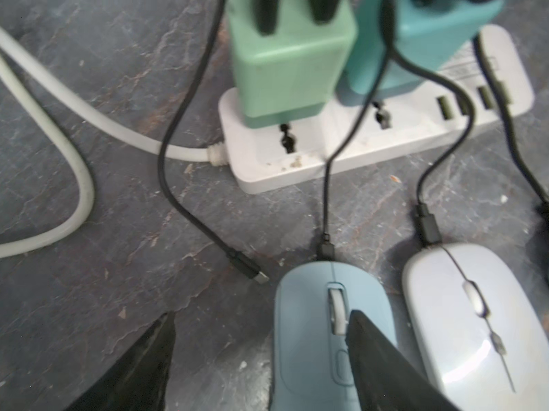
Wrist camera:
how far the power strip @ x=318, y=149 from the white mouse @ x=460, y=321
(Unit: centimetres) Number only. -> 10.3
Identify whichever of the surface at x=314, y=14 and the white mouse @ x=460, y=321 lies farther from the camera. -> white mouse @ x=460, y=321
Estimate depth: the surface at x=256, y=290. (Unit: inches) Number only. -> 5.3
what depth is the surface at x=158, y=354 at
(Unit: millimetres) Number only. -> 82
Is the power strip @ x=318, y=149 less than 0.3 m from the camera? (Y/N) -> Y
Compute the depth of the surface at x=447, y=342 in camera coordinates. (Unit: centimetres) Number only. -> 11.7
